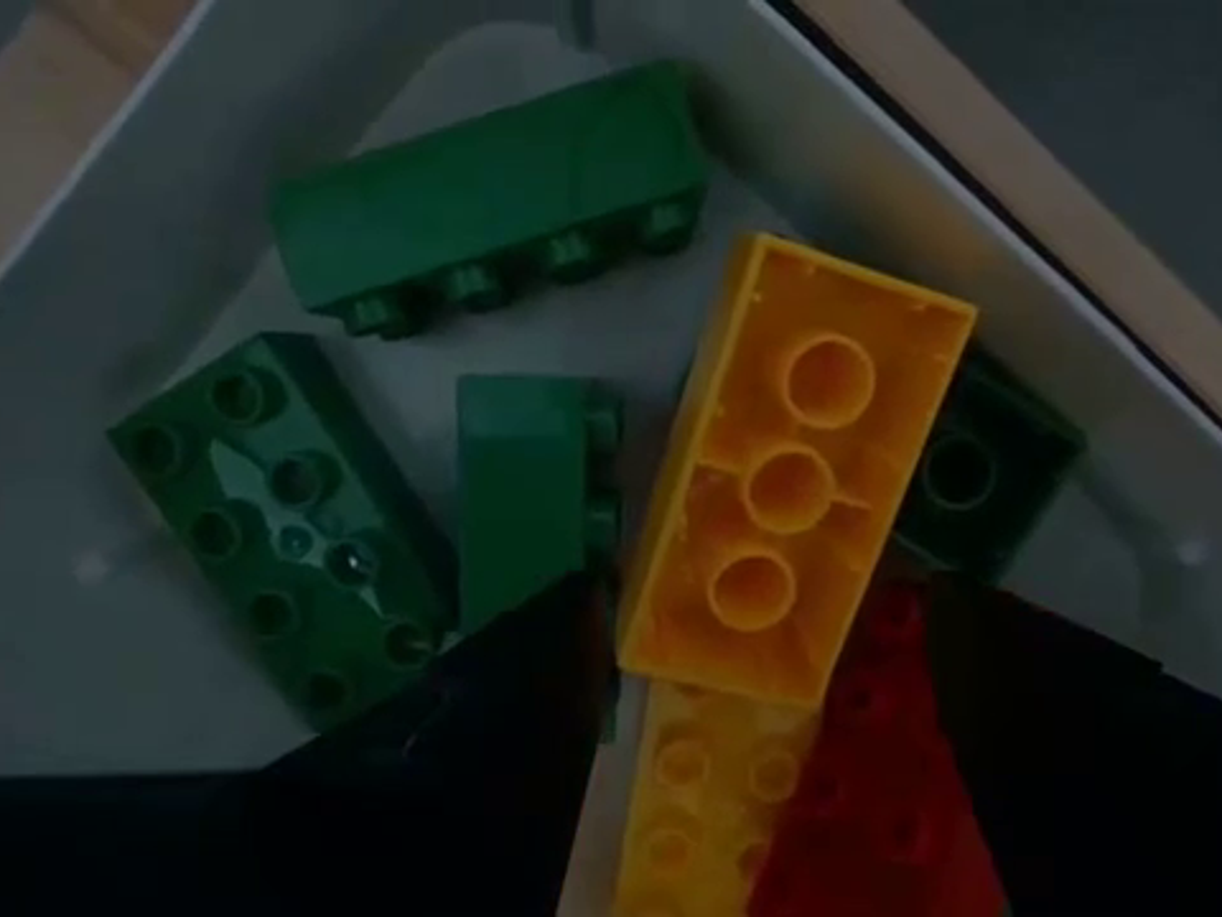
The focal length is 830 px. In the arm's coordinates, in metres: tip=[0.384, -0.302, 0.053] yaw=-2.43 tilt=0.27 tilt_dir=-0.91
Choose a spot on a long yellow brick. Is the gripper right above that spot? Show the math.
Long yellow brick: at (795, 477)
Spot straight below the gripper: (769, 586)
Offset right in the picture ~ 0.003 m
Offset up in the picture ~ 0.016 m
Picture right, in the arm's axes = (cos(yaw), sin(yaw)) = (cos(-2.43), sin(-2.43)) = (-0.757, -0.653)
Picture up, in the arm's axes = (-sin(yaw), cos(yaw)) = (0.653, -0.757)
Move = offset right * picture right + offset up * picture up = 0.003 * (-0.757, -0.653) + 0.016 * (0.653, -0.757) = (0.008, -0.014) m
Target = tip + move = (0.384, -0.302) + (0.008, -0.014) = (0.392, -0.316) m
Distance to move = sqrt(0.008**2 + (-0.014)**2) = 0.016 m
Lined up (within 0.02 m)? 0.016 < 0.02, so yes
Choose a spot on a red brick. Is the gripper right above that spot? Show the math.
Red brick: at (892, 765)
Spot straight below the gripper: (769, 586)
Offset right in the picture ~ 0.021 m
Offset up in the picture ~ -0.032 m
Picture right, in the arm's axes = (cos(yaw), sin(yaw)) = (cos(-2.43), sin(-2.43)) = (-0.757, -0.653)
Picture up, in the arm's axes = (-sin(yaw), cos(yaw)) = (0.653, -0.757)
Move = offset right * picture right + offset up * picture up = 0.021 * (-0.757, -0.653) + (-0.032) * (0.653, -0.757) = (-0.037, 0.011) m
Target = tip + move = (0.384, -0.302) + (-0.037, 0.011) = (0.347, -0.291) m
Distance to move = sqrt((-0.037)**2 + 0.011**2) = 0.039 m
Lined up (within 0.02 m)? 0.039 >= 0.02, so no
